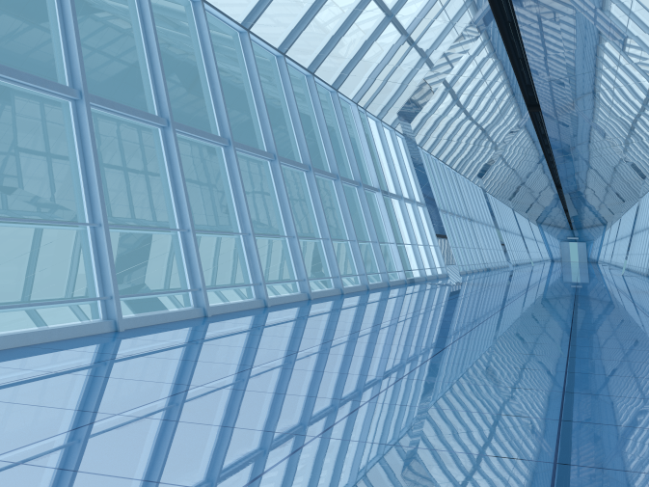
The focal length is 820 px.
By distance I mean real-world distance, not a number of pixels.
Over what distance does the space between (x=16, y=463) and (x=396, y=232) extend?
115ft

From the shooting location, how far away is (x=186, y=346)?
23.5 ft

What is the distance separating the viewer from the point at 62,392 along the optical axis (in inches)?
192

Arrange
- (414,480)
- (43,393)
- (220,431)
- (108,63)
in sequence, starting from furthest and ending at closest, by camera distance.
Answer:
(108,63) → (43,393) → (220,431) → (414,480)

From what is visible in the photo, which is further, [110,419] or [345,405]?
[345,405]

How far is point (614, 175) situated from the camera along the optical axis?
3563cm

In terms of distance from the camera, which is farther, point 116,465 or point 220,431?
point 220,431

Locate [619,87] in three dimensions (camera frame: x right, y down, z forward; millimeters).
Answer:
(5619, -2885, 15665)

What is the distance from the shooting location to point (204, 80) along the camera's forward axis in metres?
35.5

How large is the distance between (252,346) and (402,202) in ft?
49.5

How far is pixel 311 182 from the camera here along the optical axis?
630 inches

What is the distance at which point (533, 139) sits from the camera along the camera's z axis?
21479 millimetres

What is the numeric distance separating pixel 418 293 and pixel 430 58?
522 cm

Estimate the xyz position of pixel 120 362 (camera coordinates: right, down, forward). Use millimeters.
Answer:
(-1420, 782, 6142)

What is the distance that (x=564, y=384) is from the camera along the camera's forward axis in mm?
5971

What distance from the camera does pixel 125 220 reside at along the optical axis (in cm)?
3598

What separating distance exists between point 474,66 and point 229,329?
6741 mm

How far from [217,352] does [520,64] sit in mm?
8132

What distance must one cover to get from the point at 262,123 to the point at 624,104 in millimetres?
8357

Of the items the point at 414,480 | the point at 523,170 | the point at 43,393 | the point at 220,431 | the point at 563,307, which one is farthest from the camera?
the point at 523,170

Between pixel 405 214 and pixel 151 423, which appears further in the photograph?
pixel 405 214

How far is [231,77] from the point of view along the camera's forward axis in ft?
115

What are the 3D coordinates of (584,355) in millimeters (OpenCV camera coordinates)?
(2192, 872, 7668)
